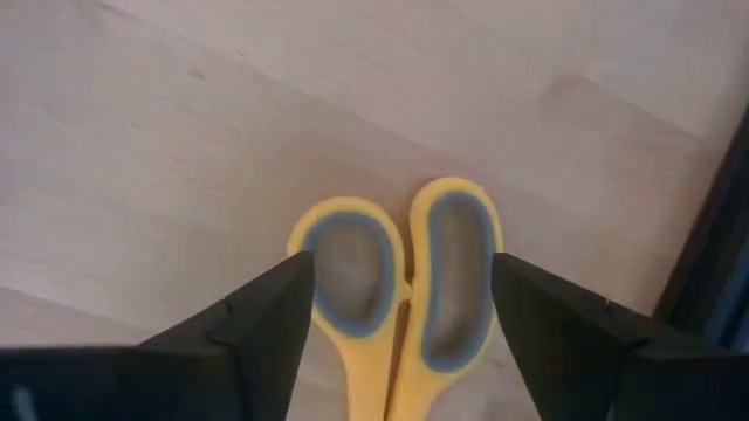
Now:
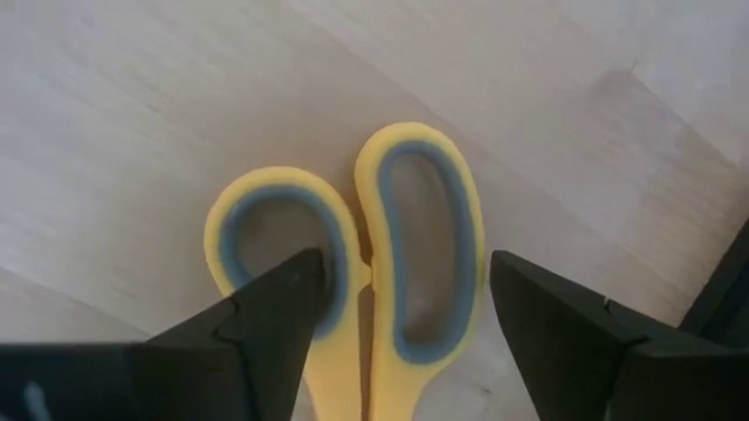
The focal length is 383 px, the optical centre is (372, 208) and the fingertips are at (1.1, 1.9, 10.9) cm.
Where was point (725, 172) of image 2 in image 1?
[681, 142]
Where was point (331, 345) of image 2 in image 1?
[367, 353]
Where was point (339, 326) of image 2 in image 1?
[376, 336]
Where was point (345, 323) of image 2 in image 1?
[382, 334]
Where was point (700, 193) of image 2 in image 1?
[663, 164]
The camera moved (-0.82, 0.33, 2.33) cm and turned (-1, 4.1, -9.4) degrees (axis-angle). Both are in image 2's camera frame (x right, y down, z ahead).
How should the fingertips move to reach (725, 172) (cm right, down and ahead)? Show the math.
In image 1: (681, 142)
Lens distortion: small
Corrected for the turn = (681, 142) rotated by (1, -4.1, 9.4) degrees = (645, 185)
Parallax in x = 645 - 725 = -80 px
Pixels from centre = 645 - 372 = 273 px
Depth = (focal length * move right - pixels from centre * move ahead) / parallax = (383 * (-0.82) - 273 * 2.33) / (-80) = (-314.06 - 636.09) / (-80) = -950.15 / (-80) = 11.9 cm
Right of the camera = (x - centre x) * depth / focal length = (725 - 372) * 11.9 / 383 = 11.0 cm
Down from the camera = (y - centre y) * depth / focal length = (172 - 208) * 11.9 / 383 = -1.1 cm
Offset = (right, down, depth) - fingertips = (11.0, -1.1, 11.9) - (1.1, 1.9, 10.9) = (9.9, -3.0, 1.0) cm
Would closing now pinch that exact spot? no
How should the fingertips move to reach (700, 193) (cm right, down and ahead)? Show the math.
In image 1: (663, 164)
Lens distortion: small
Corrected for the turn = (663, 164) rotated by (1, -4.1, 9.4) degrees = (626, 203)
Parallax in x = 626 - 700 = -74 px
Pixels from centre = 626 - 372 = 254 px
Depth = (focal length * move right - pixels from centre * move ahead) / parallax = (383 * (-0.82) - 254 * 2.33) / (-74) = (-314.06 - 591.82) / (-74) = -905.88 / (-74) = 12.2 cm
Right of the camera: about 10.6 cm
Down from the camera: about -0.5 cm
Offset = (right, down, depth) - fingertips = (10.6, -0.5, 12.2) - (1.1, 1.9, 10.9) = (9.5, -2.4, 1.3) cm
Would closing now pinch that exact spot? no
